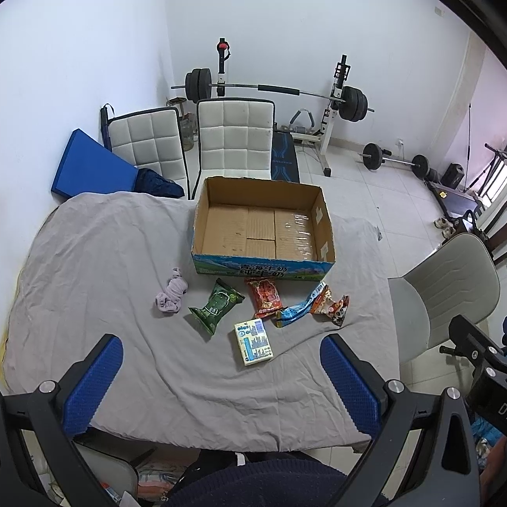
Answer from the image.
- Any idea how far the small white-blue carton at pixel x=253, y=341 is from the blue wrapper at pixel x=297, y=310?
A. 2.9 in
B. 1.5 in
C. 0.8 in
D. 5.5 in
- D.
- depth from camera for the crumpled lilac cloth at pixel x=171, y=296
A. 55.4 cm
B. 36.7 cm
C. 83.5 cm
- A.
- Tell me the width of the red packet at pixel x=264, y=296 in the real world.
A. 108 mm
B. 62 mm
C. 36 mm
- B.
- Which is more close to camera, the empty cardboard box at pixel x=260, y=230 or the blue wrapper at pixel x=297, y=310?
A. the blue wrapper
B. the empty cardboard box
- A.
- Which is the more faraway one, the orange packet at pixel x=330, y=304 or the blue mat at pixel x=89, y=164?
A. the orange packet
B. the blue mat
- B.
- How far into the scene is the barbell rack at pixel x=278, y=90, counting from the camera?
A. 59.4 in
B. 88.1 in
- A.
